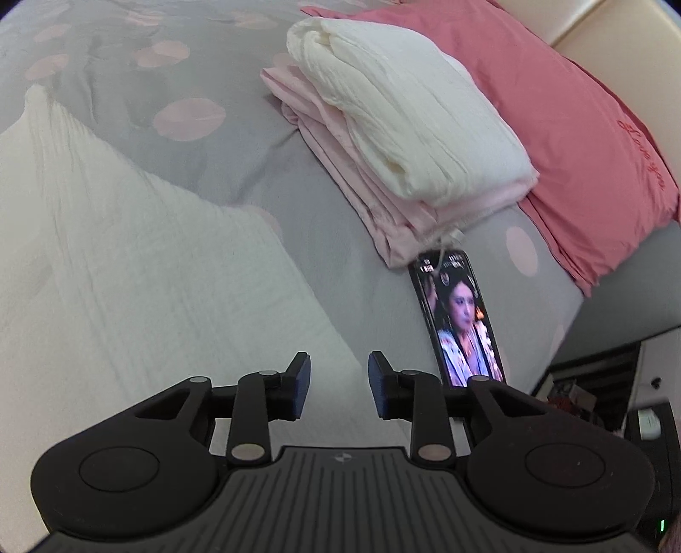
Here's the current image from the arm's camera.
1. Looking at this photo, what's the depth of point column 541, row 332?
13.4 inches
2. Determine whether the garment near column 127, row 272 or point column 499, row 391 is closer to the camera.
Point column 499, row 391
3. How far off is point column 359, row 286 from whoever took this picture?
10.0 inches
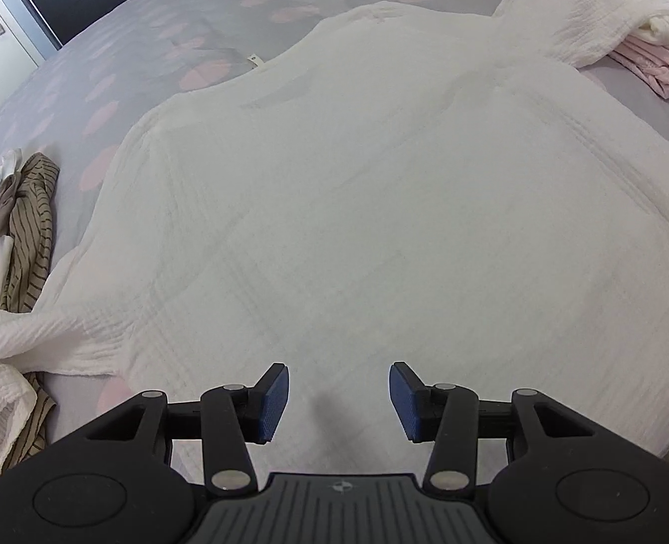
4. Looking at this photo, what's the depth of the white crinkled long-sleeved garment near column 364, row 199?
10.1 inches
5. Determine whether point column 93, row 125 or point column 384, row 157 is closer to the camera.
Point column 384, row 157
6. How far off is point column 456, row 310 from whoever took this picture?
8.2 inches
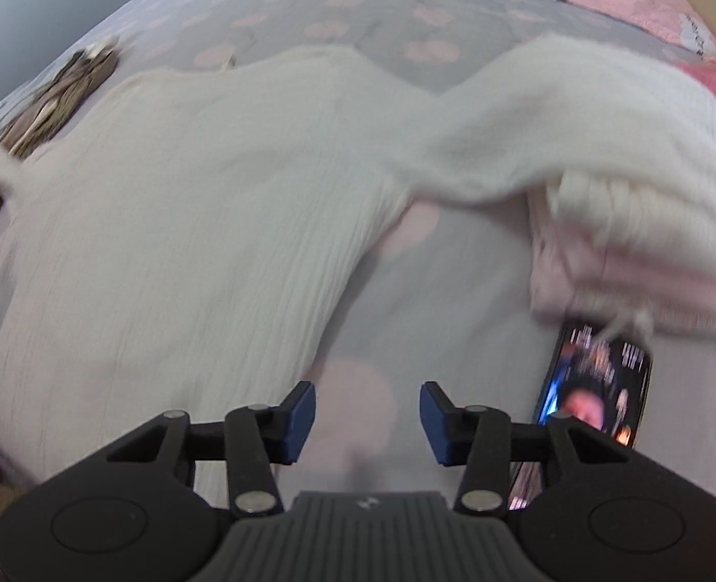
7. Looking at this photo, what's the depth of the lit phone near column 595, row 390?
8.0 inches
8. Determine whether point column 473, row 383 or point column 70, row 140 is closer to the camera.
Point column 473, row 383
9. How far off is point column 563, row 398 from whoever took this picture?
8.1 inches
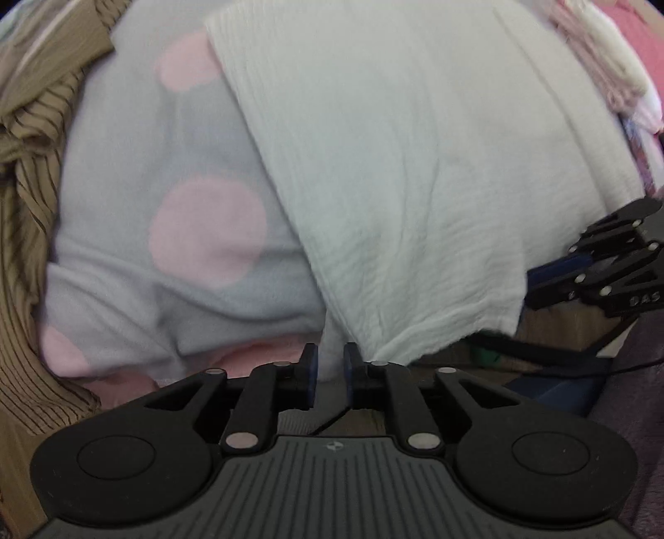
10. Looking at this photo, what's the depth of the white crinkled garment near column 399, row 166?
7.2 inches
11. Determine whether point column 453, row 399 or point column 166, row 373 is closer to the camera.
Point column 453, row 399
12. How far off is point column 465, row 38 from whoever took this picture?
8.9 inches
